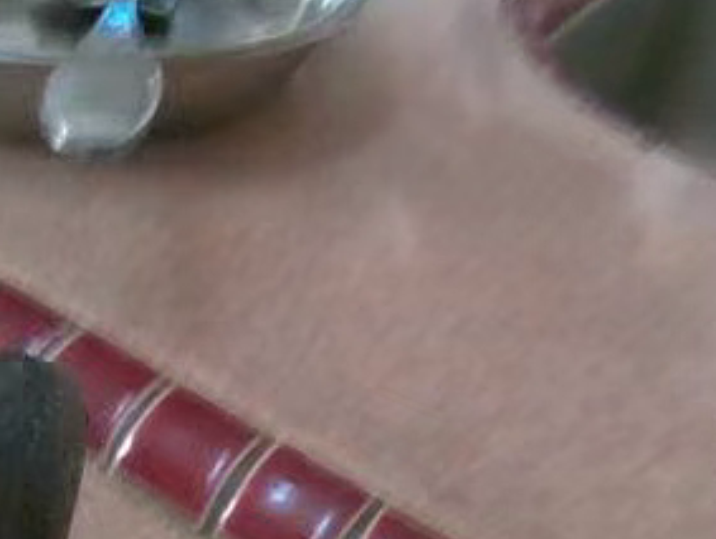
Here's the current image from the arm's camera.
need distance the point at (115,266) to the point at (120,474)
Answer in cm.
Answer:
4.1 centimeters.
What's the camera's distance to the point at (132,451)? Answer in cm.
Answer:
15.4 centimeters.
What's the distance to the point at (337,413) from the camera position? Answer in cm.
Answer:
16.0 centimeters.
Find the depth of the point at (120,474). Answer in cm.
Answer:
15.4 centimeters.
Is distance camera to the point at (97,168) smaller than 40 centimeters? Return a boolean.
Answer:
True
Say the depth of the point at (345,322). Answer in cm.
Answer:
17.8 centimeters.
i need the depth for the point at (115,266)
Answer in cm.
Answer:
17.9 centimeters.
